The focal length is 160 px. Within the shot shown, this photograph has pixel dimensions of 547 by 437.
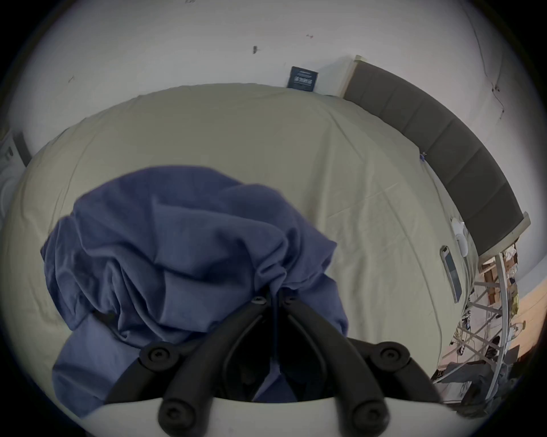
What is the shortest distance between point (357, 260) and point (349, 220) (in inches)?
2.28

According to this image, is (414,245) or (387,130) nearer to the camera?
(414,245)

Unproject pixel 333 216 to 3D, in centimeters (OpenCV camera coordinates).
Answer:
(7.9, -0.4, 20.7)

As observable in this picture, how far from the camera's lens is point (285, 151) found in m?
0.260

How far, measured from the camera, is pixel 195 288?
0.310ft

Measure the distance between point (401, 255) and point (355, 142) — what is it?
0.987ft

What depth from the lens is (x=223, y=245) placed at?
0.109m

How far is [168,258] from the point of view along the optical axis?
0.333 ft

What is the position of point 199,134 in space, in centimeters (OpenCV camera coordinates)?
(-13.3, -15.1, 24.6)

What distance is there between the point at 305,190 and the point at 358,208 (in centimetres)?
8.9

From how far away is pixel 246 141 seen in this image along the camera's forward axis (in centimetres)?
25.7

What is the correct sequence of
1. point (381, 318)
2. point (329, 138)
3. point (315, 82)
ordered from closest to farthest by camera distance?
point (381, 318)
point (329, 138)
point (315, 82)

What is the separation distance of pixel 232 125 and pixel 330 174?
212 millimetres

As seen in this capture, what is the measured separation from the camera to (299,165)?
249 millimetres

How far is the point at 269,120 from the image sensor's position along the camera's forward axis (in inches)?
12.57

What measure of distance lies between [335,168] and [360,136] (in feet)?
0.804

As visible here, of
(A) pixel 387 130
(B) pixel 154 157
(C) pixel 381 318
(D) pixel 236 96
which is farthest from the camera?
(A) pixel 387 130

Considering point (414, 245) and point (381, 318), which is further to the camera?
point (414, 245)

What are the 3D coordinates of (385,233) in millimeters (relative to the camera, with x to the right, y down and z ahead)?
(175, 23, 215)

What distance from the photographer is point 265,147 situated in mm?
256

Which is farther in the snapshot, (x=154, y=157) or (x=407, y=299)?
(x=154, y=157)

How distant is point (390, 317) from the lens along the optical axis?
0.146 m

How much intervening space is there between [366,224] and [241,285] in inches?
7.85
